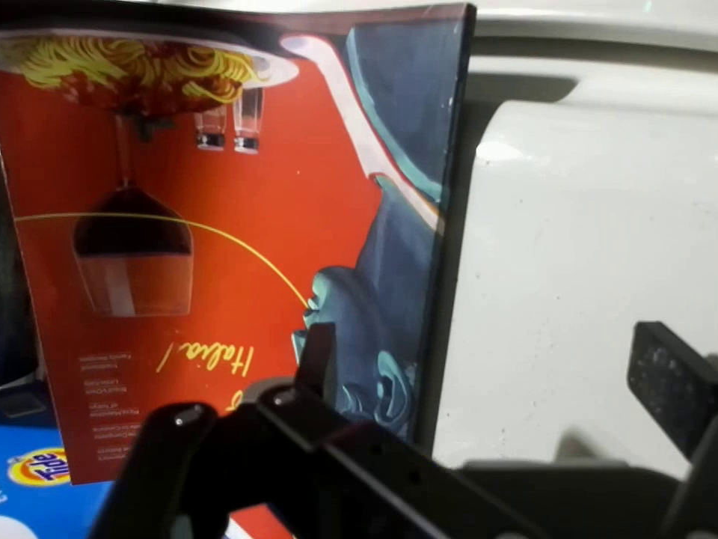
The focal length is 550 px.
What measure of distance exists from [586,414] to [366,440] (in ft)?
0.44

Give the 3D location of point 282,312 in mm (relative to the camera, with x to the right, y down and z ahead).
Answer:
(-39, 22, 282)

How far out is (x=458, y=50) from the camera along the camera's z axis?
20.1cm

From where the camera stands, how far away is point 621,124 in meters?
0.19

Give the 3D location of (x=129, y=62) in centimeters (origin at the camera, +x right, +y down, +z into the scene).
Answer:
(-10.6, -9.5, 25.9)

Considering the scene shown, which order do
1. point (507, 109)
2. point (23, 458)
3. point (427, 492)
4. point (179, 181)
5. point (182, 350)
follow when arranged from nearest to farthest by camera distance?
point (427, 492) → point (507, 109) → point (179, 181) → point (182, 350) → point (23, 458)

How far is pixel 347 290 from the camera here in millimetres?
252

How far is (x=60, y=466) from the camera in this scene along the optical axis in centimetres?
38.0

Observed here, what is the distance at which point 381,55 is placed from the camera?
8.78 inches

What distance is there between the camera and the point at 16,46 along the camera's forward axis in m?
0.25

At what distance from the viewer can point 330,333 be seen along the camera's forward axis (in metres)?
0.15

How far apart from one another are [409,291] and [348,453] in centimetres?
14.3

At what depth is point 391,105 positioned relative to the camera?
0.22 metres

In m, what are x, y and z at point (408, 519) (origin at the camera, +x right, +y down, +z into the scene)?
(0.007, 0.035, 0.076)

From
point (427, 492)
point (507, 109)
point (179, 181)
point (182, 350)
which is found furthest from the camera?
point (182, 350)

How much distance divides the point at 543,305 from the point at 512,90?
0.09 metres

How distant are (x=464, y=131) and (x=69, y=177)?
0.635 feet

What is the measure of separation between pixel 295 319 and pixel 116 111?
13.1 cm

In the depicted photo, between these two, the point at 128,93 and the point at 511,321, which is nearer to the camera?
the point at 511,321

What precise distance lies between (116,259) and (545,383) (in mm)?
223

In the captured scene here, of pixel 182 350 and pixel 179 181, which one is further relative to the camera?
pixel 182 350

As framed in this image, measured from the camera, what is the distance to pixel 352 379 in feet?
0.83

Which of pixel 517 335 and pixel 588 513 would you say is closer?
pixel 588 513
